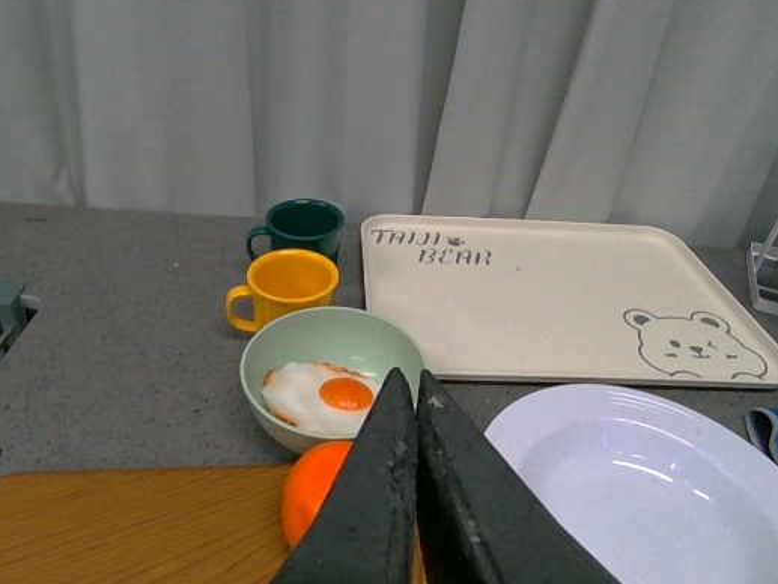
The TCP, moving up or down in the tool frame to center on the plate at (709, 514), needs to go 27 centimetres down.
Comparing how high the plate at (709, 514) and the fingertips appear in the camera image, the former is lower.
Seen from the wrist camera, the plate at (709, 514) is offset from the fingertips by 23 centimetres right.
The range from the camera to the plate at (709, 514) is 40 centimetres.
